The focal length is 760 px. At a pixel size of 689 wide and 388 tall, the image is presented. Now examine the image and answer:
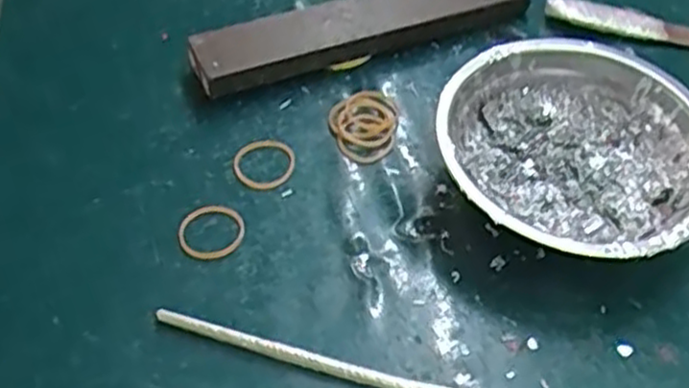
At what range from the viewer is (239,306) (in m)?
0.330

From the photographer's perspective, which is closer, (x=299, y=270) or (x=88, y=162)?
(x=299, y=270)

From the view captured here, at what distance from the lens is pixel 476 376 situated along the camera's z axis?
31.2 cm

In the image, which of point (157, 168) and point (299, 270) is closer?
point (299, 270)

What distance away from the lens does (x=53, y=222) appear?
354 millimetres

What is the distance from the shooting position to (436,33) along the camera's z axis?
42.4cm

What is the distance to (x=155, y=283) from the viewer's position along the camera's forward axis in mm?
337

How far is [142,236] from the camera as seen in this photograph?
1.148 ft

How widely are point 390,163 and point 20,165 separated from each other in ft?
0.596

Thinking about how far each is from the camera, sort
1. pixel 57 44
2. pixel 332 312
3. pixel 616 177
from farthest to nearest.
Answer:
pixel 57 44, pixel 616 177, pixel 332 312

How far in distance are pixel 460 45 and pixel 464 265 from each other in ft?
0.469

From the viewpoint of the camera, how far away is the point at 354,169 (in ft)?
1.228

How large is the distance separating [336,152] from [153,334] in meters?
0.127

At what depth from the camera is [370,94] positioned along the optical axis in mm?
399

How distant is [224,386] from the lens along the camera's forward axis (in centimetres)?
30.7

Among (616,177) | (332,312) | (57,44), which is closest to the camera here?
(332,312)

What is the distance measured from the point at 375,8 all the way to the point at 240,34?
7.8 centimetres

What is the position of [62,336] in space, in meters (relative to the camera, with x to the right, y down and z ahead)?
(-0.119, 0.060, 0.320)

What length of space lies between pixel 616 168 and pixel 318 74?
6.26 inches

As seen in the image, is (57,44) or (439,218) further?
(57,44)

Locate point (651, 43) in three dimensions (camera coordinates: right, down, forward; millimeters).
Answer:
(175, -86, 431)

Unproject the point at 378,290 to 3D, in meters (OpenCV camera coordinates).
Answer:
(0.015, 0.043, 0.334)

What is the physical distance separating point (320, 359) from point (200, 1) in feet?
0.772
